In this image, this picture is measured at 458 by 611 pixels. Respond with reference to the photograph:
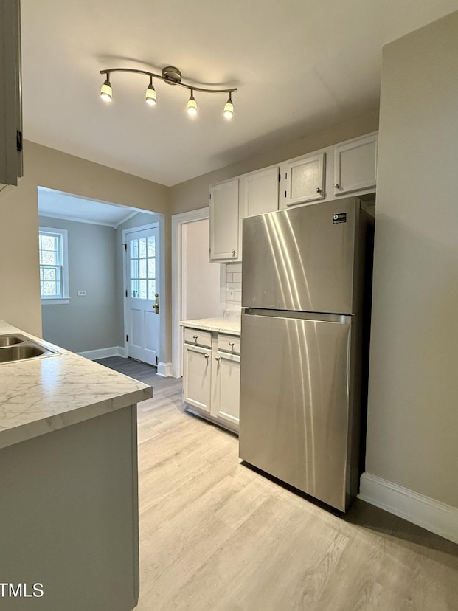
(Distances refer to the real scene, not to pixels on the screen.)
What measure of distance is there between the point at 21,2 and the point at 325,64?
1.54 m

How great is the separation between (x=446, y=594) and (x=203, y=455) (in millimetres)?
1421

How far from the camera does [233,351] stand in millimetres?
2247

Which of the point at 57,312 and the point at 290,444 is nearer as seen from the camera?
the point at 290,444

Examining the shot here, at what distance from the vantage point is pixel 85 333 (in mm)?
4579

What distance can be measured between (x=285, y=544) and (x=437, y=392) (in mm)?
1062

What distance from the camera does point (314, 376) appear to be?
1.58m

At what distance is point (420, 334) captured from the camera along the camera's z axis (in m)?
1.48

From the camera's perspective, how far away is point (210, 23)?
4.63 feet

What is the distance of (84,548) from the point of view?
812 mm

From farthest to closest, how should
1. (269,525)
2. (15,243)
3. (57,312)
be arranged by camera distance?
(57,312)
(15,243)
(269,525)

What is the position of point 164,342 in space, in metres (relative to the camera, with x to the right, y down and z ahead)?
(-0.86, 0.49, 3.86)

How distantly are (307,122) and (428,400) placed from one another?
2101 mm

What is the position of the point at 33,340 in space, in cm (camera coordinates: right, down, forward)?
(-118, 21, 175)

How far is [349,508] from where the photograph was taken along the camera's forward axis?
5.30 ft

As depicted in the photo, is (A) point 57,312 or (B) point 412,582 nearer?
(B) point 412,582

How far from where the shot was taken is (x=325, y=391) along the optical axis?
155 centimetres

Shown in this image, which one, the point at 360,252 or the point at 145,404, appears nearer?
the point at 360,252

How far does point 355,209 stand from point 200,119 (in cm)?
151

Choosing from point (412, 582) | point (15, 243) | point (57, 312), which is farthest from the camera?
point (57, 312)

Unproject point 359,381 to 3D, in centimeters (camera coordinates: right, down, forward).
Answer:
(74, 43, 162)

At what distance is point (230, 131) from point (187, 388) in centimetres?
229

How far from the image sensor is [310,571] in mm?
1256
